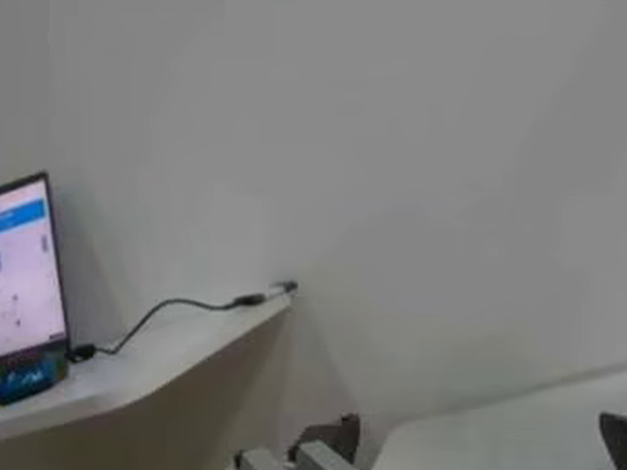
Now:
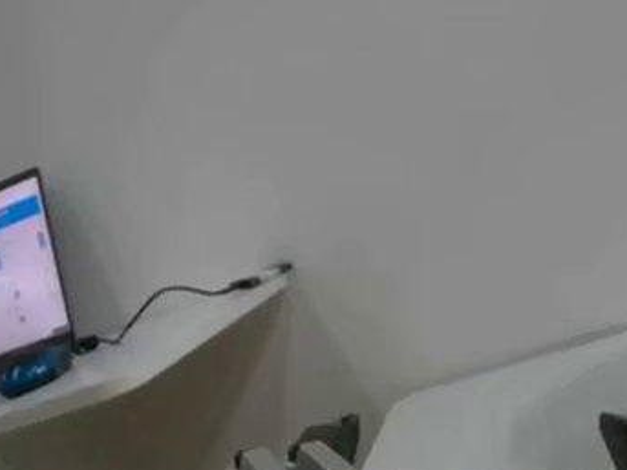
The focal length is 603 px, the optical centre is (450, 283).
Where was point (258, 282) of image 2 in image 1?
[262, 299]
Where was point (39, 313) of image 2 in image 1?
[36, 318]
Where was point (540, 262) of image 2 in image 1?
[547, 294]
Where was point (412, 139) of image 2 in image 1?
[425, 165]
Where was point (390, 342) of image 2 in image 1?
[391, 367]
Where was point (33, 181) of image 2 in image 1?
[40, 185]
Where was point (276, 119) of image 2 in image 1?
[291, 137]
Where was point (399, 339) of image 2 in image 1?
[400, 364]
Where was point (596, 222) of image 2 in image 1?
[606, 257]
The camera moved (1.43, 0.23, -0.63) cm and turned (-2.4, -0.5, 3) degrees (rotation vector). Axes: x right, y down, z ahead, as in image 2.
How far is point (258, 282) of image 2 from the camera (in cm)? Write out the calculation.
Same point in image 1: (262, 299)
Lens distortion: small
Corrected for the turn = (262, 299) rotated by (2.4, 0.5, -3) degrees = (268, 283)
Shift in x = 268 - 258 = 10 px
Pixels from centre = 268 - 450 = -182 px
Depth = (focal length × move right - pixels from centre × move ahead) / shift = (603 × 1.43 - (-182) × (-0.63)) / 10 = (862.29 - 114.66) / 10 = 747.63 / 10 = 74.8 cm
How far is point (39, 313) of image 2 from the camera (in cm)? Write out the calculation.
Same point in image 1: (36, 318)
Lens distortion: small
Corrected for the turn = (36, 318) rotated by (2.4, 0.5, -3) degrees = (46, 314)
Shift in x = 46 - 39 = 7 px, too small to triangulate
Estimated depth ≈ 78.5 cm
